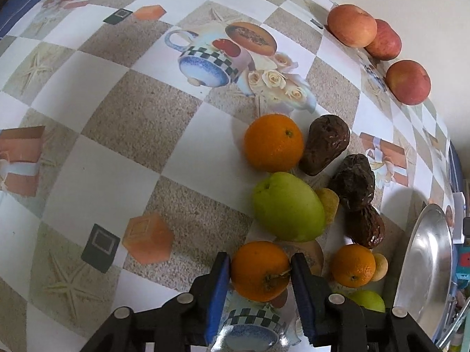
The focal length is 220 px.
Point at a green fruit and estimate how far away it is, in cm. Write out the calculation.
Position in the image: (288, 207)
Edges: (269, 231), (309, 186)
Apparent size = sqrt((309 - 269)**2 + (231 - 186)**2) = 60 px
True size ~ 3.4 cm
Distance = focal length * true size / apparent size = 220 * 3.4 / 60 = 12.5 cm
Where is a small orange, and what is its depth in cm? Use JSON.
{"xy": [274, 145], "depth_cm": 12.2}
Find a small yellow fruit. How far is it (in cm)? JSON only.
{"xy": [381, 260], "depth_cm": 16.6}
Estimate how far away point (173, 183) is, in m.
0.122
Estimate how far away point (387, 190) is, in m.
0.208
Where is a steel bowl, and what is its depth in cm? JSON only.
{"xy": [424, 284], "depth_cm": 24.3}
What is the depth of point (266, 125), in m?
0.122
